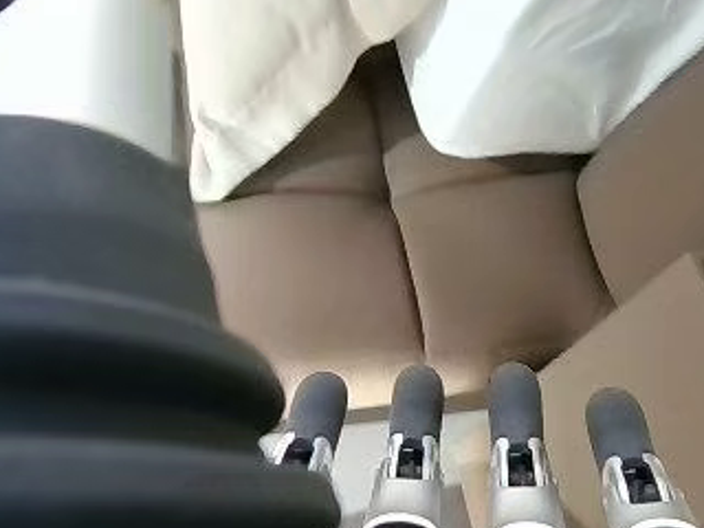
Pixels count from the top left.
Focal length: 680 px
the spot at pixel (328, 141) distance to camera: 751 mm
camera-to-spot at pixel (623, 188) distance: 662 mm
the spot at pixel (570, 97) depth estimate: 648 mm
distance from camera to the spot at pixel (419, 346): 671 mm
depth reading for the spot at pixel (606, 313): 693 mm
